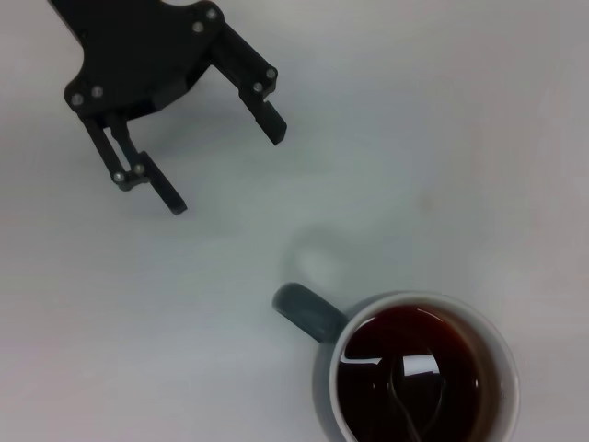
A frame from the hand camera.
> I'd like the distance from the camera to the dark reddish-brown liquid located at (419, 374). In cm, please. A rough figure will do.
28 cm
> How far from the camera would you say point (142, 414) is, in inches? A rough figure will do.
12 in
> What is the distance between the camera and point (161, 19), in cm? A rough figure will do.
28 cm
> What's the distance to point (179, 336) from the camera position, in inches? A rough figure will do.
13 in
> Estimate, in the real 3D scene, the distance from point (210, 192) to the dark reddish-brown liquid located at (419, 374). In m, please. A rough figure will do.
0.16 m
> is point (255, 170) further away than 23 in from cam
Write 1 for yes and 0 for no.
0
